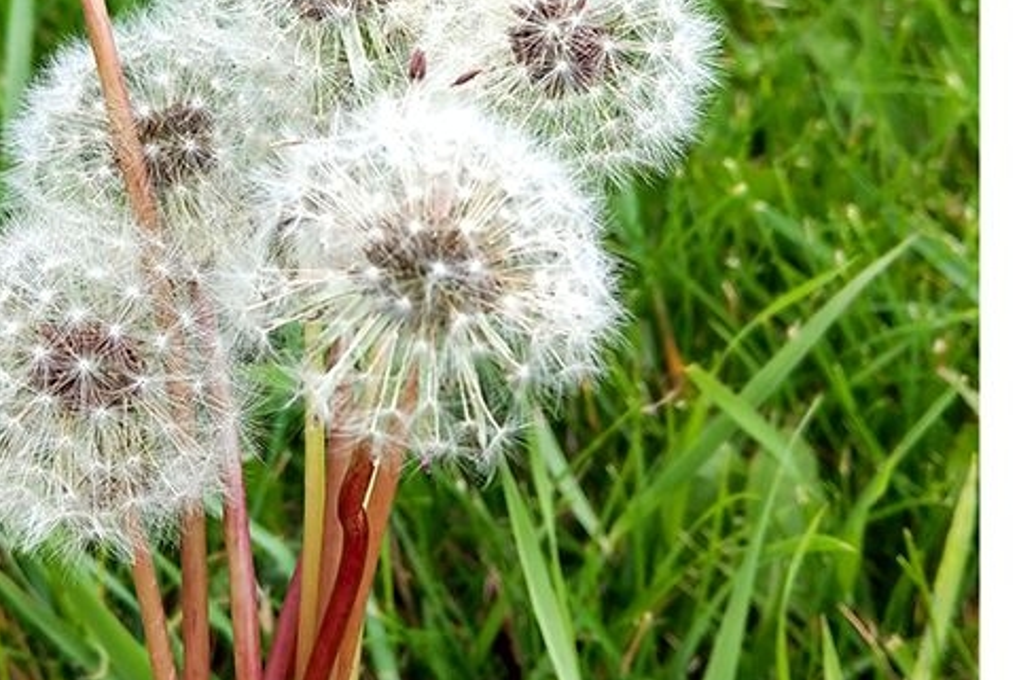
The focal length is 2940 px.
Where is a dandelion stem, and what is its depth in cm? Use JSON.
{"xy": [145, 221], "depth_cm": 35.6}
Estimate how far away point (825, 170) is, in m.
0.542
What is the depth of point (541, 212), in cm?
33.5
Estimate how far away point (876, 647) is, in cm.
46.4
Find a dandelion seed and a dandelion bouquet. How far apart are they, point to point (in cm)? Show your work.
Dandelion seed: pixel (435, 278), depth ≈ 32.8 cm
Dandelion bouquet: pixel (272, 174), depth ≈ 35.1 cm
Gap in the image plane ≈ 2.1 cm
Depth gap = 35.1 − 32.8 = 2.3 cm
Total distance = √(gap in the image plane² + depth gap²) = √(2.1² + 2.3²) = 3.1 cm
